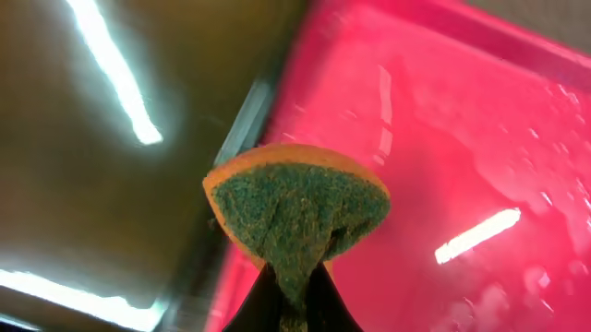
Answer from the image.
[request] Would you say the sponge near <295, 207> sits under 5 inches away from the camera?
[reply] Yes
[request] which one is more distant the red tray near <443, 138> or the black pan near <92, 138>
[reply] The red tray
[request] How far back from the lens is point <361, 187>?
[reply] Roughly 89 millimeters
